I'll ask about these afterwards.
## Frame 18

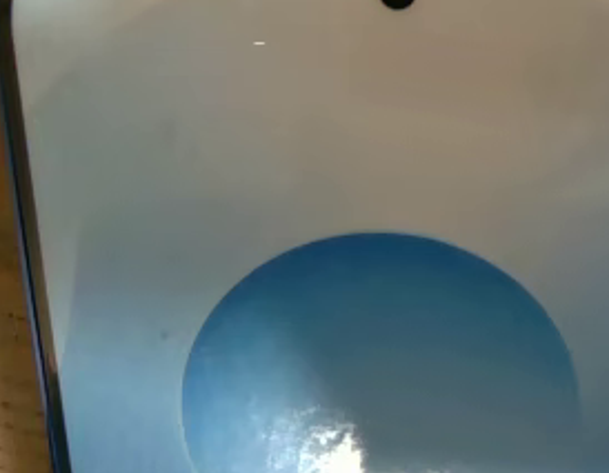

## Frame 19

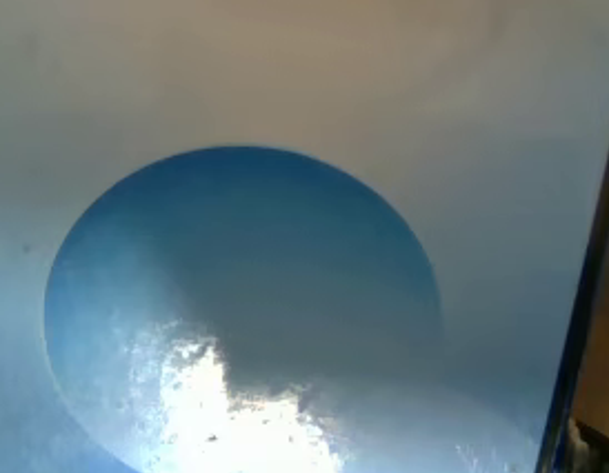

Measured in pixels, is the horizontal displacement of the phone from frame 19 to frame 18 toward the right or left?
right
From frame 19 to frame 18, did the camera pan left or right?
left
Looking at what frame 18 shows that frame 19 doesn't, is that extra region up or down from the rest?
up
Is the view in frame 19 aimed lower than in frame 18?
yes
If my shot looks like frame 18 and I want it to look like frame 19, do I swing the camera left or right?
right
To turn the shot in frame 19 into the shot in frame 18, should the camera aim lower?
no
